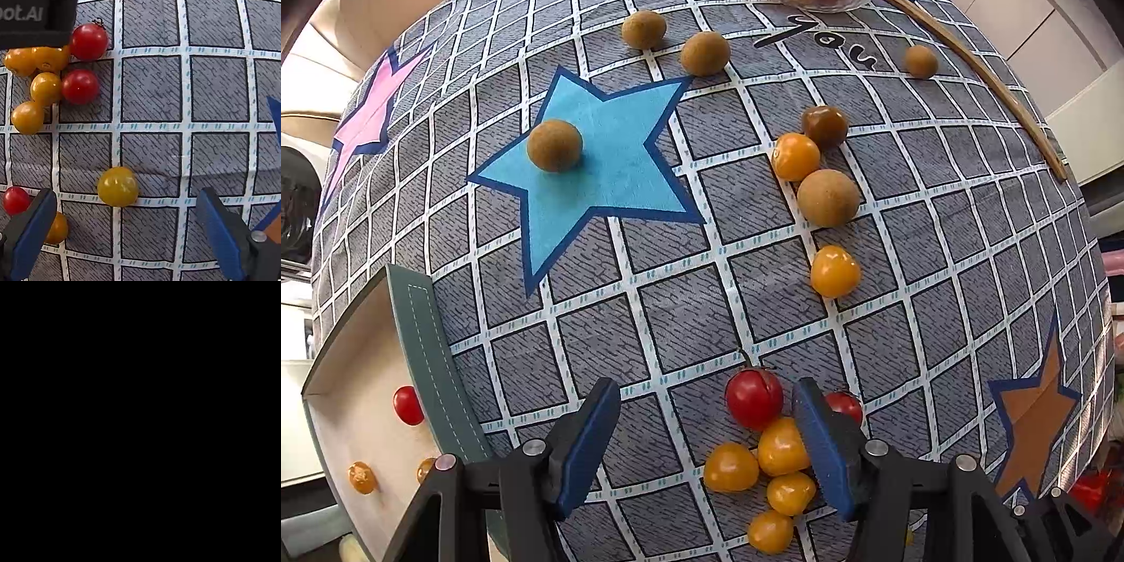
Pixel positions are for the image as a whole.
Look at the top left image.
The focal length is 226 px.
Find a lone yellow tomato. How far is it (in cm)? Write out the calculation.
Pixel: (118, 186)
Edges: (97, 192), (137, 182)
Size in the image = sqrt((137 - 97)**2 + (192 - 182)**2) = 41 px
Physical size ~ 2.2 cm
Depth = focal length * physical size / size in the image = 226 * 2.2 / 41 = 12.1 cm
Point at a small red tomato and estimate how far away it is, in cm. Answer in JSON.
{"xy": [15, 199], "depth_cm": 12.8}
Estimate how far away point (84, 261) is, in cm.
13.4
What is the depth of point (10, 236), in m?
0.07
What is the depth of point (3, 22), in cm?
4.1
